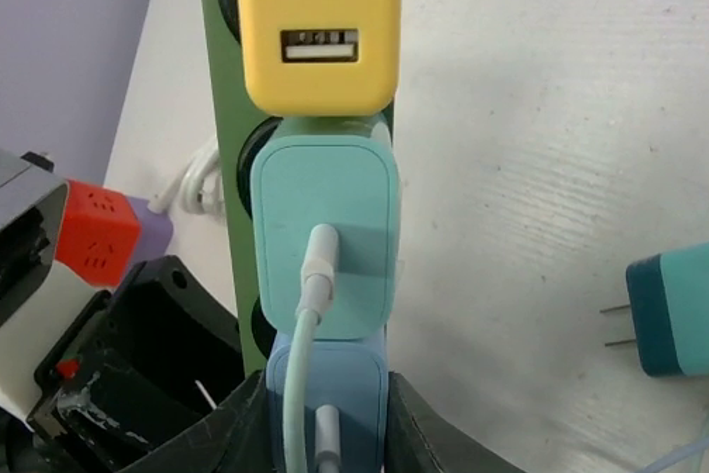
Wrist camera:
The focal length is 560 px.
The camera is separated from the teal plug @ <702, 297> by 7 inches.
The yellow plug @ <320, 33> is at a depth of 4 inches.
With the gripper as reference, the teal plug @ <702, 297> sits to the right.
